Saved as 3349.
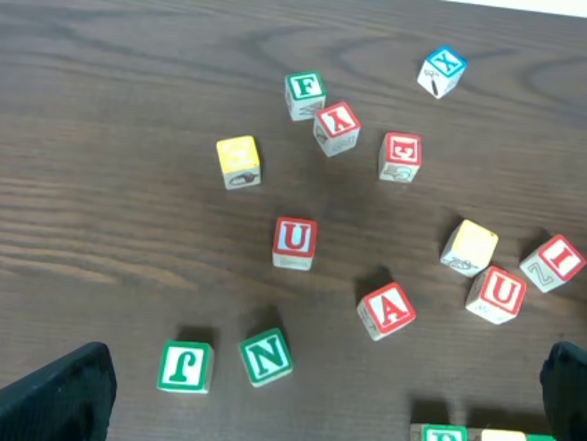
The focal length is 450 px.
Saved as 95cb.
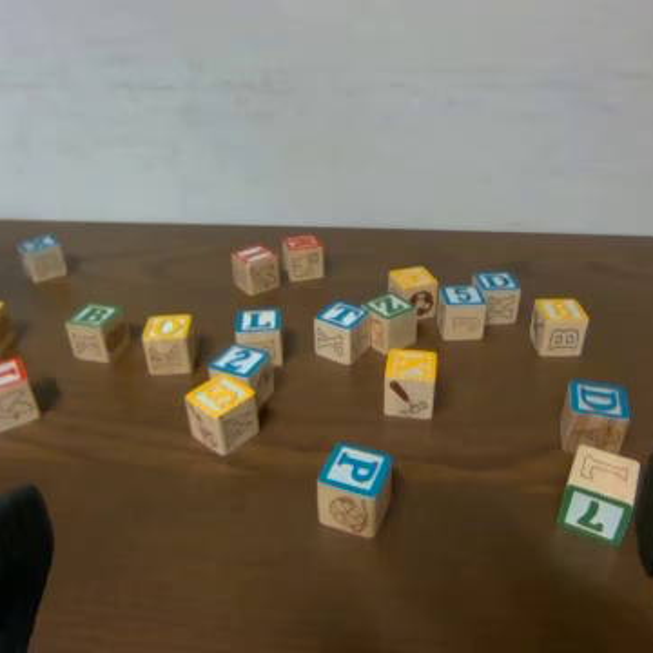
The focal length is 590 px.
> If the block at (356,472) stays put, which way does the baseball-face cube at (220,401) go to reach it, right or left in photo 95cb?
right
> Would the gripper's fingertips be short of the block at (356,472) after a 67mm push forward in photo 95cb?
Yes
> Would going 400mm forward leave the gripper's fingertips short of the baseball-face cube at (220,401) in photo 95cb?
No
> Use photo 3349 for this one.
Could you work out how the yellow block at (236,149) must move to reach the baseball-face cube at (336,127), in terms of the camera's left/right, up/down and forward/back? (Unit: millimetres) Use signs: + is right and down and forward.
(80, -21, 20)
